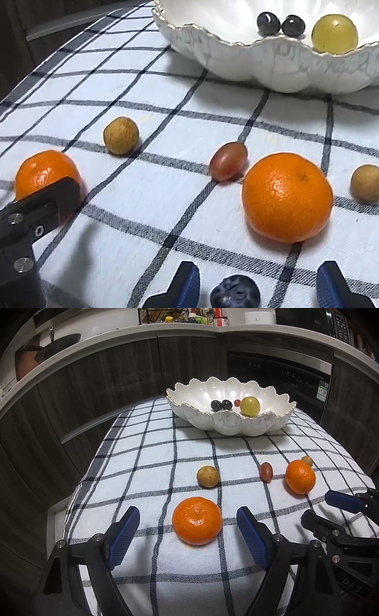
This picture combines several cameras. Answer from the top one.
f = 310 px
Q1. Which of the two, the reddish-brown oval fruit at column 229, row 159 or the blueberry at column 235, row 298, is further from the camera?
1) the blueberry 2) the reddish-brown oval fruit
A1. 2) the reddish-brown oval fruit

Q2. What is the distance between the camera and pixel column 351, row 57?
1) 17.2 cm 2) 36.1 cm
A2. 1) 17.2 cm

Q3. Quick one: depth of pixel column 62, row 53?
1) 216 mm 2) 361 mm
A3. 2) 361 mm

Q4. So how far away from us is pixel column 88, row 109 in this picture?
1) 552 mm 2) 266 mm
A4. 2) 266 mm

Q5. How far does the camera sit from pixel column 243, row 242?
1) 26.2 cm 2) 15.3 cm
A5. 2) 15.3 cm

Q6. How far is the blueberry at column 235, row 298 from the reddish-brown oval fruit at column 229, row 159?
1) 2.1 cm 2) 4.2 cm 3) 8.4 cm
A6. 3) 8.4 cm

